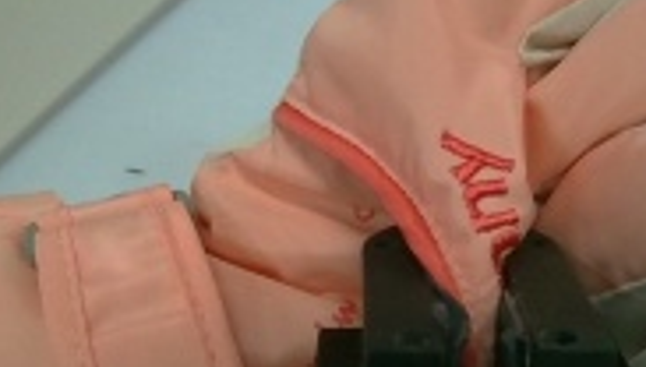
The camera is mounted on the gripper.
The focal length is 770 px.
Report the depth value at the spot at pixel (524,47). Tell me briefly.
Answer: I'd estimate 101 mm.
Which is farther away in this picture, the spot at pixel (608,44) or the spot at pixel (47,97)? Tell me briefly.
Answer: The spot at pixel (47,97), by depth.
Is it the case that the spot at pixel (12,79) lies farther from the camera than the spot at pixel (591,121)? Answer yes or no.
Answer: yes
